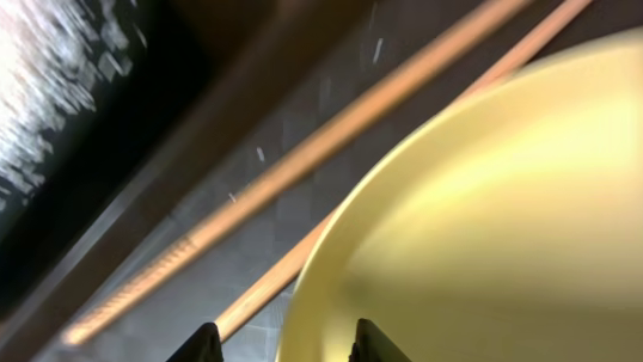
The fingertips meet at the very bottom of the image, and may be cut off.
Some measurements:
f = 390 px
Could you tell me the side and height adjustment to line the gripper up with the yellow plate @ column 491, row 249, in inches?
2.3 inches right and 0.7 inches up
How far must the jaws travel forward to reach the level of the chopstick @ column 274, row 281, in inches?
Approximately 1.5 inches
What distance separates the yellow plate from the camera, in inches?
Approximately 4.3 inches
